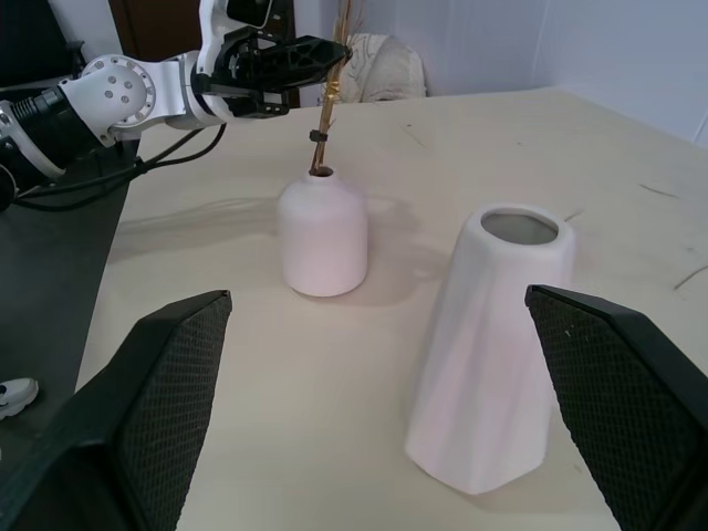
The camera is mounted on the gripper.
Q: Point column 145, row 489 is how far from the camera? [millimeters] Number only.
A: 60
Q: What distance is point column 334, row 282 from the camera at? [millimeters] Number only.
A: 340
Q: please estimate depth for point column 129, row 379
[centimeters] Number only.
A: 6
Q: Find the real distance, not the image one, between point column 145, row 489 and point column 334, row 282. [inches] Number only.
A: 11
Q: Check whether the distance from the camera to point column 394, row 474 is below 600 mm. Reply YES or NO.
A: YES
